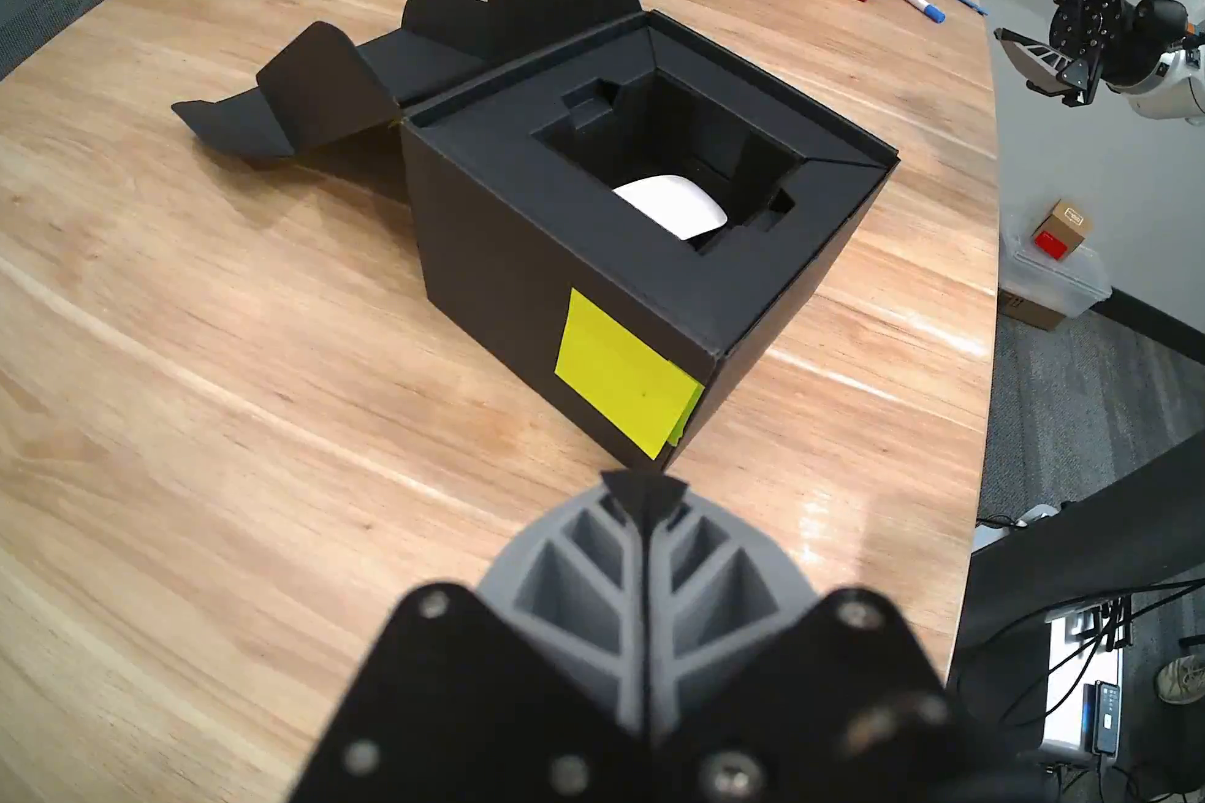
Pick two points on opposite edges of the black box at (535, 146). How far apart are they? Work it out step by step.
True span ≈ 25.2 cm
Edges: (426, 288), (641, 9)
Span in the image = √((641 - 426)² + (288 - 9)²) = 352 px
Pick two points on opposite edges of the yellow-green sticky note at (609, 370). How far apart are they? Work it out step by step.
True span ≈ 8.3 cm
Edges: (562, 335), (683, 426)
Span in the image = √((683 - 562)² + (426 - 335)²) = 151 px
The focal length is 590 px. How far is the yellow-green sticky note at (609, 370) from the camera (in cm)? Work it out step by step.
Depth = focal length × true span / span in the image = 590 × 8.3 / 151 = 32.4 cm
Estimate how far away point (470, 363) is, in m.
0.40
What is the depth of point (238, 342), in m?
0.37
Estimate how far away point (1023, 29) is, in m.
1.26
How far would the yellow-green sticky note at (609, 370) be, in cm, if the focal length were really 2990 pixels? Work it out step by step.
Depth = focal length × true span / span in the image = 2990 × 8.3 / 151 = 164.4 cm
